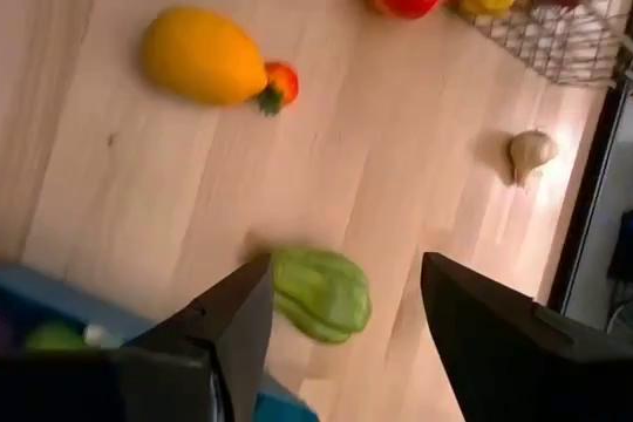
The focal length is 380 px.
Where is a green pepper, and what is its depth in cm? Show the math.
Pixel: (321, 299)
Edges: (322, 251), (322, 341)
Span in pixels = 341 - 251 = 90 px
Real span ≈ 7.1 cm
Depth = focal length × real span / span in pixels = 380 × 7.1 / 90 = 30.0 cm
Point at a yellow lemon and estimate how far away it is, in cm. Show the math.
Pixel: (202, 59)
Edges: (146, 34), (266, 78)
Span in pixels = √((266 - 146)² + (78 - 34)²) = 128 px
Real span ≈ 7.6 cm
Depth = focal length × real span / span in pixels = 380 × 7.6 / 128 = 22.6 cm
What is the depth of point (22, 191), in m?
0.234
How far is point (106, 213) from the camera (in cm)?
25.8
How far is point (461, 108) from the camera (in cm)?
40.6
